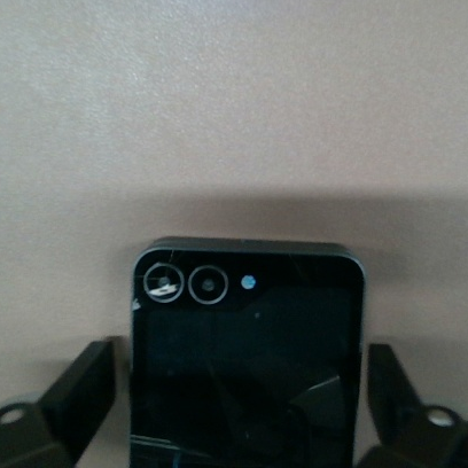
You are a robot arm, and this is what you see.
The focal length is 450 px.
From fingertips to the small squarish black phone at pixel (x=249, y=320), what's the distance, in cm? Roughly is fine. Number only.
3
